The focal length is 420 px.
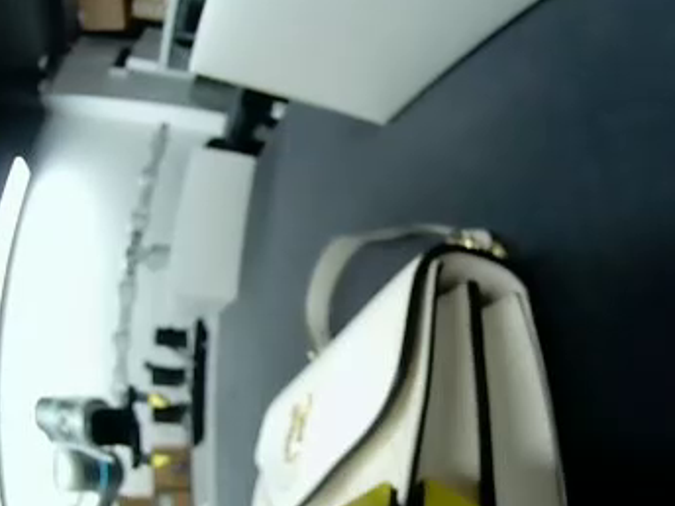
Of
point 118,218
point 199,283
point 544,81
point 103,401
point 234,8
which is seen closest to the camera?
point 544,81

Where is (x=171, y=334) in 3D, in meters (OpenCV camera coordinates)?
(-0.992, 0.441, 2.300)

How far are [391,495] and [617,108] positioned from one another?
0.486ft

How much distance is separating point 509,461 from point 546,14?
0.195 meters

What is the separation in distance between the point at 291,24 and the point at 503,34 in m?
0.114

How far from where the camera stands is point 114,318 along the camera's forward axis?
2.820 metres

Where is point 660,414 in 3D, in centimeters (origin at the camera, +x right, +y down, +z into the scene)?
(9.0, 4.3, 8.5)

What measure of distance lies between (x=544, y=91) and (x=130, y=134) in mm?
3715

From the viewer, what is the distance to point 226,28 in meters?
0.208

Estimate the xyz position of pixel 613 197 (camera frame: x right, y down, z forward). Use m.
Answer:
(0.090, -0.022, 0.117)

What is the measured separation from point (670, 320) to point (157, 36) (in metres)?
4.068

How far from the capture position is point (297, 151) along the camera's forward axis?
0.554 m

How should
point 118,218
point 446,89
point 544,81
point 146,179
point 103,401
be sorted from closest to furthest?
point 544,81 → point 446,89 → point 103,401 → point 146,179 → point 118,218

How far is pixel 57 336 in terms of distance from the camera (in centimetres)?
261.7

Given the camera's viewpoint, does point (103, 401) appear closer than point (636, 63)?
No

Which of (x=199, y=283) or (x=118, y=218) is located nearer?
(x=199, y=283)

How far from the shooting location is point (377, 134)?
0.310 meters

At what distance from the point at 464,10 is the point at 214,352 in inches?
40.99

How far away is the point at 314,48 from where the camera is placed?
0.227 meters

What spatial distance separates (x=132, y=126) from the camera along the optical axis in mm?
3218

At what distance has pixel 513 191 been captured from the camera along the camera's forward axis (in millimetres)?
164

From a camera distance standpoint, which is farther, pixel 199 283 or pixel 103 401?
pixel 199 283

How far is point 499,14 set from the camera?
0.185 m
